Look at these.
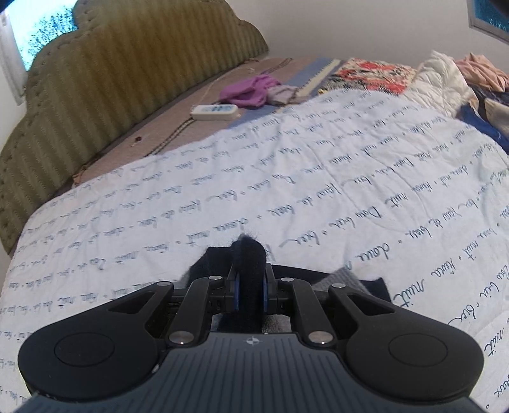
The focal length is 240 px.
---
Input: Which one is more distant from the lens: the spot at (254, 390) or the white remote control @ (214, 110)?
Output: the white remote control @ (214, 110)
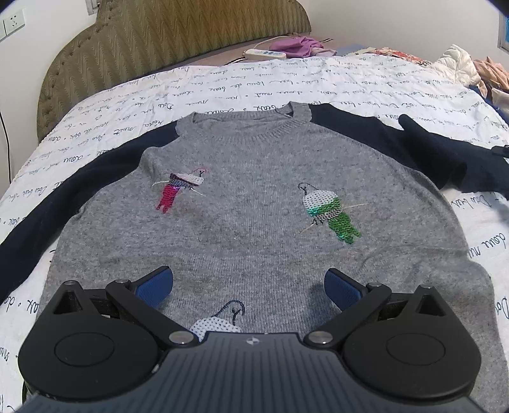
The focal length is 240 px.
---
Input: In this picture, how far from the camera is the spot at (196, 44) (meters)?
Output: ~0.938 m
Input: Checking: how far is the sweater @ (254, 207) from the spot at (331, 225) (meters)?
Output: ~0.070 m
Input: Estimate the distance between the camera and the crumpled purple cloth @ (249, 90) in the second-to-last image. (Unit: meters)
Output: ~0.768 m
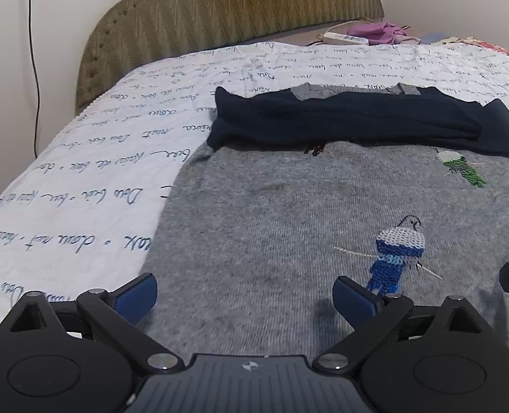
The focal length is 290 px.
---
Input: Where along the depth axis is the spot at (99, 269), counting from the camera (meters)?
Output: ~0.201 m
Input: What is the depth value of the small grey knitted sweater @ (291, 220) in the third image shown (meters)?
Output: ~0.211 m
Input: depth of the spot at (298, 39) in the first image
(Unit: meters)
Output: ~1.456 m
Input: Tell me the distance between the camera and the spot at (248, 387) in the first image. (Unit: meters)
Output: ~0.045 m
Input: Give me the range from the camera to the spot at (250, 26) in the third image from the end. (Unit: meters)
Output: ~1.375 m
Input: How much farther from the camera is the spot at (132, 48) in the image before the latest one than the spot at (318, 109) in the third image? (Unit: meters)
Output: 0.395 m
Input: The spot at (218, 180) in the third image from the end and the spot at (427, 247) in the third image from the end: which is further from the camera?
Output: the spot at (218, 180) in the third image from the end
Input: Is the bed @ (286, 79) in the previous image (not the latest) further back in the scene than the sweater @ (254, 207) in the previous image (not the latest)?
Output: yes
